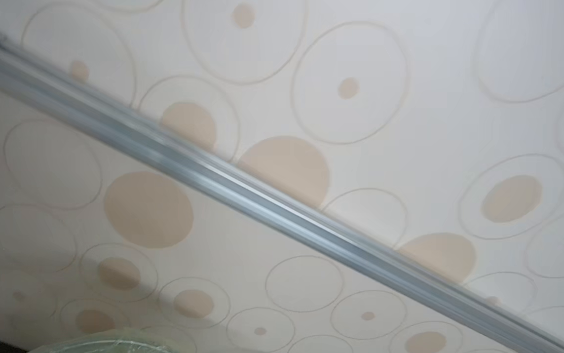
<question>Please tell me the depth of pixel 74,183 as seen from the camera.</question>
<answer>347 millimeters</answer>
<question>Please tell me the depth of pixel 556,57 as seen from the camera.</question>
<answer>325 millimeters</answer>
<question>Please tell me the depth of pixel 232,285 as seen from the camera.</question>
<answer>442 millimeters</answer>
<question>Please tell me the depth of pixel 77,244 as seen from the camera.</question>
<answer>387 millimeters</answer>
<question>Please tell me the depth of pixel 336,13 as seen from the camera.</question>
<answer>291 millimeters</answer>
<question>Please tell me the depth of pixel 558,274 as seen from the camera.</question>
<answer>455 millimeters</answer>
